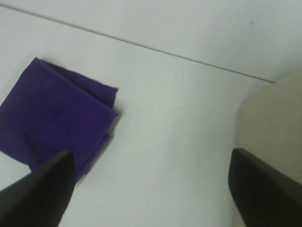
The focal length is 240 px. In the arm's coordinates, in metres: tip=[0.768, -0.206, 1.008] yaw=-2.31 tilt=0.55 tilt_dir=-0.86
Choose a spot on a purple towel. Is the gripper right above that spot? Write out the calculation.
Purple towel: pixel (52, 118)
Where the gripper would land: (134, 155)
Gap right in the picture: about -0.124 m
Gap up in the picture: about 0.055 m
Picture right, in the arm's axes = (cos(yaw), sin(yaw)) = (cos(-2.31), sin(-2.31)) = (-0.674, -0.739)
Picture up, in the arm's axes = (-sin(yaw), cos(yaw)) = (0.739, -0.674)
Move = gap right * picture right + gap up * picture up = -0.124 * (-0.674, -0.739) + 0.055 * (0.739, -0.674) = (0.124, 0.055) m
Target = tip + move = (0.768, -0.206) + (0.124, 0.055) = (0.892, -0.151) m
Length of the move = sqrt(0.124^2 + 0.055^2) = 0.136 m
Lined up (within 0.02 m)? 0.136 >= 0.02, so no
